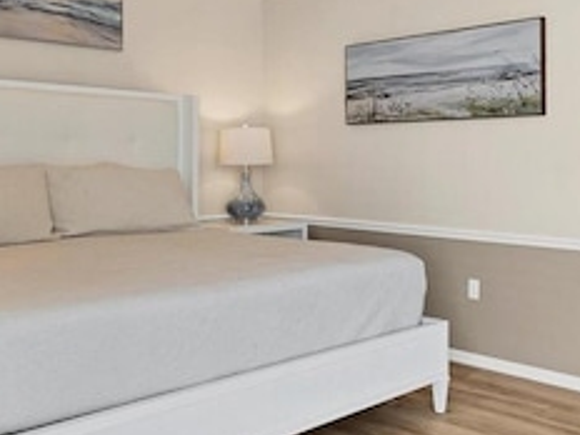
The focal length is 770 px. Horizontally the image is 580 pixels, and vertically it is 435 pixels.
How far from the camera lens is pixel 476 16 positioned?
160 inches

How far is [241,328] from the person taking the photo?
2738mm

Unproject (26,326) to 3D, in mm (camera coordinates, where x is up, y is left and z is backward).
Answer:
(-282, 702, -2274)

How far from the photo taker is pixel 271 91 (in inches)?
216

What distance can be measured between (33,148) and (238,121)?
1.49m

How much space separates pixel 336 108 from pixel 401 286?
1930 mm

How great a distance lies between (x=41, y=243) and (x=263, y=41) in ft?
7.71

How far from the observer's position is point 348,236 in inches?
195

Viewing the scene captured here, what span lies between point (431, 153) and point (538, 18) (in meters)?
1.02

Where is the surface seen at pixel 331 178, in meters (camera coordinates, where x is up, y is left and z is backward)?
(0.27, -0.29, -5.04)

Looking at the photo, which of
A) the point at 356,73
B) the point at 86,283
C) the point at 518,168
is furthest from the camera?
the point at 356,73

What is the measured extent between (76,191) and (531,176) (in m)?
2.37

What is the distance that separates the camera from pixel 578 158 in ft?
11.9

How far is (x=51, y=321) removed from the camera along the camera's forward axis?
2.32 metres

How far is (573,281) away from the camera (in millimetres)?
3725

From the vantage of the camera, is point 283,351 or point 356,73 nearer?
point 283,351

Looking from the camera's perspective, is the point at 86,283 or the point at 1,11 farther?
the point at 1,11

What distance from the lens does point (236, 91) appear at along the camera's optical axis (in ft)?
17.5

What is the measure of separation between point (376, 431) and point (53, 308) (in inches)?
62.5

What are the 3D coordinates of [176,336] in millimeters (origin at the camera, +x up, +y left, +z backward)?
(-362, 342, -2568)

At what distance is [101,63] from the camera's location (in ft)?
15.4

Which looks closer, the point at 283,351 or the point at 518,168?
the point at 283,351

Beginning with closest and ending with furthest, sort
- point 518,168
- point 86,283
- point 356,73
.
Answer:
point 86,283 → point 518,168 → point 356,73
